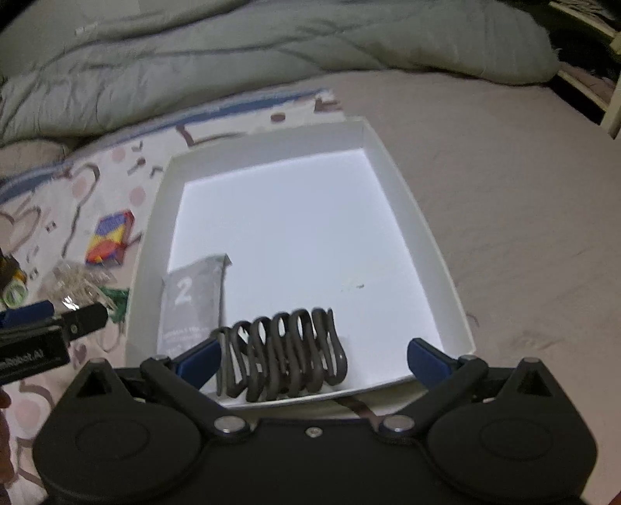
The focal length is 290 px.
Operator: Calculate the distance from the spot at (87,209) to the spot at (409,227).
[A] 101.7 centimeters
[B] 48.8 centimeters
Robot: [B]
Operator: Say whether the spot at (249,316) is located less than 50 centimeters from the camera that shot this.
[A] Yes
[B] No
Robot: [A]
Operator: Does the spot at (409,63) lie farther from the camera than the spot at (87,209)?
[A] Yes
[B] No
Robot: [A]
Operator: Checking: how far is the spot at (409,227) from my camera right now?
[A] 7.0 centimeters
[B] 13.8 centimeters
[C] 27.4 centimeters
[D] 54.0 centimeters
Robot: [C]
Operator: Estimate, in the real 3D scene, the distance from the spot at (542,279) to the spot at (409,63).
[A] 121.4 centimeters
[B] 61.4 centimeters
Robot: [B]
